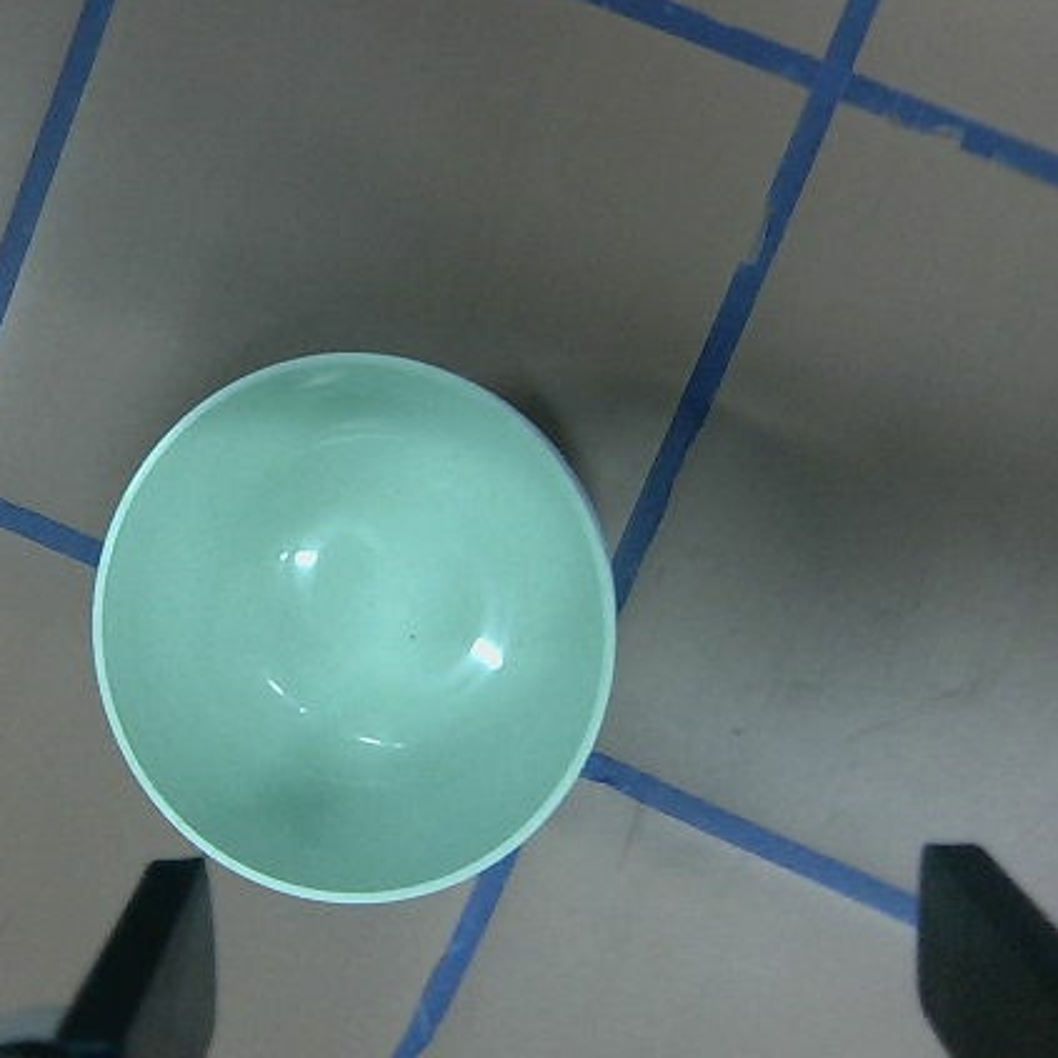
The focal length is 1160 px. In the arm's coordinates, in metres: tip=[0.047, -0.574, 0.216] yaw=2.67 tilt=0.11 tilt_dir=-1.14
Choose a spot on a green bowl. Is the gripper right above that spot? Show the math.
Green bowl: pixel (356, 606)
Going straight down, the gripper lands at: (570, 626)
Error right in the picture: about -0.072 m
Error up in the picture: about 0.000 m
Picture right, in the arm's axes = (cos(yaw), sin(yaw)) = (cos(2.67), sin(2.67)) = (-0.891, 0.454)
Picture up, in the arm's axes = (-sin(yaw), cos(yaw)) = (-0.454, -0.891)
Move = error right * picture right + error up * picture up = -0.072 * (-0.891, 0.454) + 0.000 * (-0.454, -0.891) = (0.064, -0.033) m
Goal = tip + move = (0.047, -0.574) + (0.064, -0.033) = (0.111, -0.607) m
Distance to move = sqrt(0.064^2 + (-0.033)^2) = 0.072 m
Lined up (within 0.02 m)? 0.072 >= 0.02, so no
